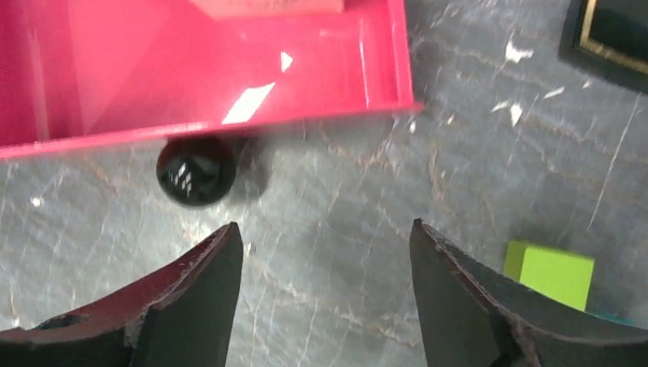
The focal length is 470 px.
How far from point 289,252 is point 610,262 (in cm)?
13.2

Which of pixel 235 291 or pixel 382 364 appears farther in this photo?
pixel 382 364

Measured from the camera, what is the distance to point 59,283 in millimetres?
220

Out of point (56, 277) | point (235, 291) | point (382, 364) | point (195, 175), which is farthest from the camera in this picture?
point (56, 277)

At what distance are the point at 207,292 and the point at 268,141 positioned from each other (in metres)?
0.10

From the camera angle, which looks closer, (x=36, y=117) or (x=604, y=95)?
(x=604, y=95)

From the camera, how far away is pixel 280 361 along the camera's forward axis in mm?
204

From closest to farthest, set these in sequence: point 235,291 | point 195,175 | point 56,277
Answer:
point 235,291
point 195,175
point 56,277

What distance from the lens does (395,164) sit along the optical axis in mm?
198

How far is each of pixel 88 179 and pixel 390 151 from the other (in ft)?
0.46

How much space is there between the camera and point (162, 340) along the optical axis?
83mm

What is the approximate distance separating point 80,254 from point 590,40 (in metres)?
0.23

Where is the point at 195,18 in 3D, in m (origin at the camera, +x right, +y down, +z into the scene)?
(-0.057, -0.073, 0.207)

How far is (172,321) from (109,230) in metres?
0.15

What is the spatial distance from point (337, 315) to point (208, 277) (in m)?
0.10

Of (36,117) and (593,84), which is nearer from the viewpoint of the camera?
(593,84)

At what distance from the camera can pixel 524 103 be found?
0.624 ft

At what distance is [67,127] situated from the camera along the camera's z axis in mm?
212

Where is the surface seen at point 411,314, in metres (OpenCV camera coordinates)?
(0.037, 0.055, 0.196)

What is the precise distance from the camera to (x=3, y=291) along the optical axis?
0.22 meters

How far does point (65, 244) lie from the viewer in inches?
8.65

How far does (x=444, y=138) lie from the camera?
195 millimetres

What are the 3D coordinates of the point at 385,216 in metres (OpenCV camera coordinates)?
(0.026, 0.014, 0.198)
